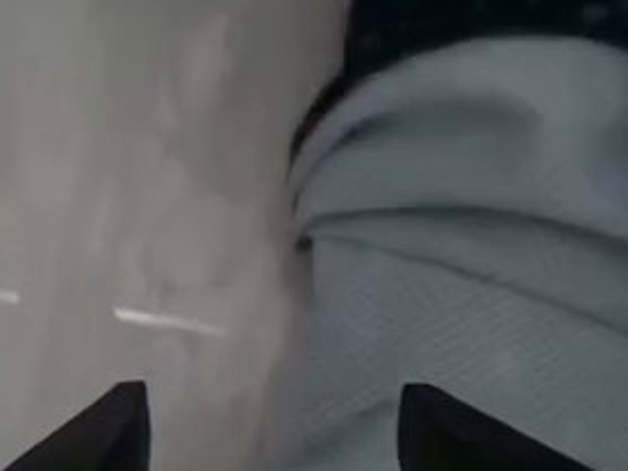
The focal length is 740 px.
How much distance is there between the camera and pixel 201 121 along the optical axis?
0.198m

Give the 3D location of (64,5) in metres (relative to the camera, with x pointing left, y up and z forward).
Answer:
(0.070, 0.065, 0.204)

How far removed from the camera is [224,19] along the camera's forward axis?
20.9 cm

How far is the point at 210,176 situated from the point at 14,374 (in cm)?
7.1

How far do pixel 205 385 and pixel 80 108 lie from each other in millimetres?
82

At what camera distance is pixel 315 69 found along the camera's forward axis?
0.207 meters

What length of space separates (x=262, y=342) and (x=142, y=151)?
6.0cm

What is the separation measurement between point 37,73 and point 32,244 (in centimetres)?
4.9

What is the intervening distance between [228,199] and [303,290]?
0.031m

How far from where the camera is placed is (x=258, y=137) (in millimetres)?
199

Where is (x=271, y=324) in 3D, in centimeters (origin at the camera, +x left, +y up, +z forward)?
(1.1, -2.2, 18.4)

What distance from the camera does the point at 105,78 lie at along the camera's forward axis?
0.199 meters

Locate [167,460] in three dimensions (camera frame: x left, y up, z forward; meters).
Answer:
(0.035, -0.054, 0.170)

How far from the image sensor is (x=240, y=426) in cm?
17.5

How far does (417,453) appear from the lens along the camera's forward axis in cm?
10.2

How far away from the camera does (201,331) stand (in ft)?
0.594

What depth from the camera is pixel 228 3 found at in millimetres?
210

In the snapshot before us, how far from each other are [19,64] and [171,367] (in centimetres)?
9.4
